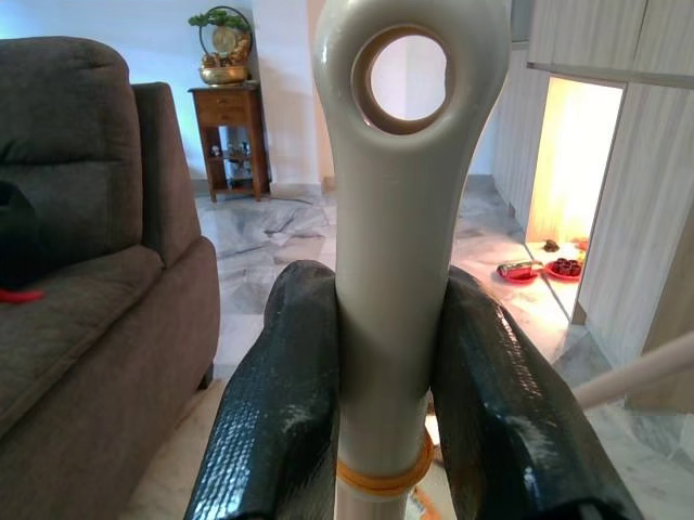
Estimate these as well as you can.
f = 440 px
Along the viewing direction, how far away is point [371, 300]? Reply in plain English.

I'd estimate 7.7 centimeters.

Along the viewing direction, how far away is point [115, 59]? Reply in plain English.

I'd estimate 84.3 centimeters.

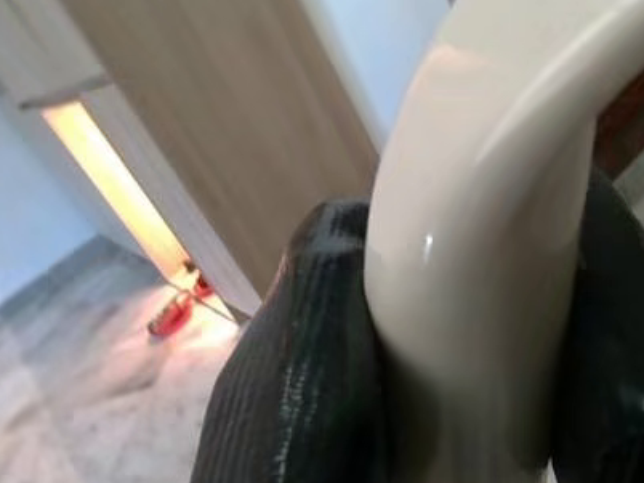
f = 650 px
Along the viewing direction, how far away is point [383, 358]? Reply in plain English.

I'd estimate 6.7 centimeters.

Along the viewing direction, how far away is point [515, 409]? Reply in plain English.

I'd estimate 6.6 centimeters.

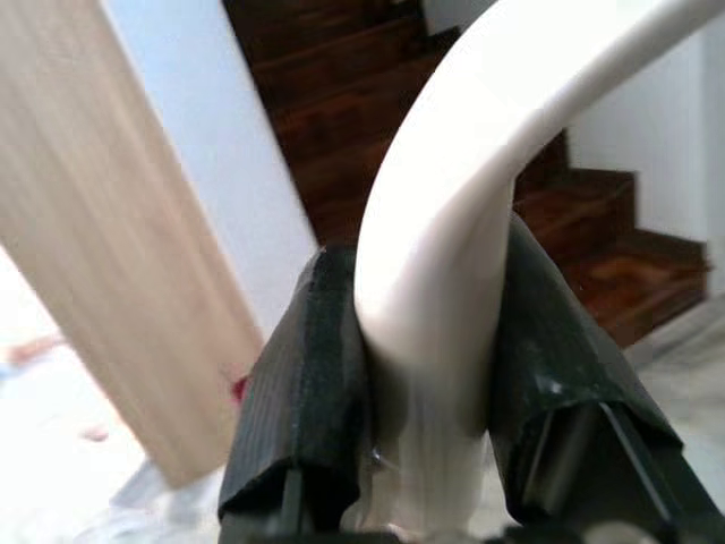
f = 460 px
Along the viewing direction, how far away is point [141, 128]? Reply in plain English.

I'd estimate 98.8 centimeters.

Along the viewing direction, how far away is point [180, 76]? Reply in plain English.

I'd estimate 63.3 centimeters.

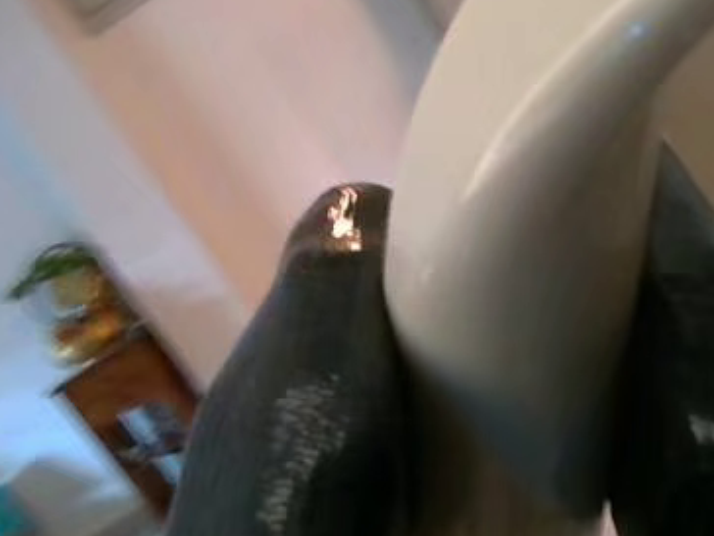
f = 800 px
Along the viewing direction, how far away is point [412, 283]? Reply in plain English.

I'd estimate 6.3 centimeters.

Along the viewing direction, how far away is point [520, 419]? Reply in plain English.

I'd estimate 6.5 centimeters.

